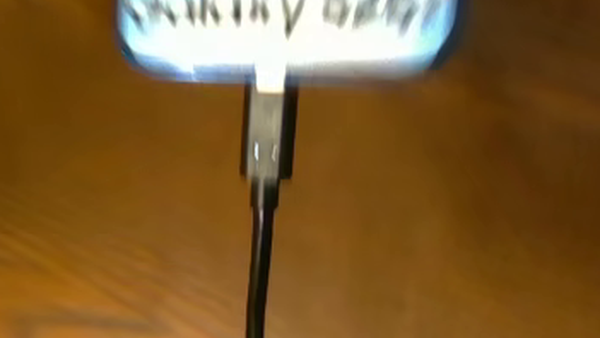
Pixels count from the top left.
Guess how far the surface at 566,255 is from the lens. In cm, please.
31 cm

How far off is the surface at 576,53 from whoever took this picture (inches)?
14 in

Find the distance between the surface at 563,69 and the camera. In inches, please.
14 in

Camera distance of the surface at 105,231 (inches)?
14 in

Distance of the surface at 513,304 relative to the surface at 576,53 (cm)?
15 cm

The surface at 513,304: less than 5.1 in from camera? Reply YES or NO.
NO

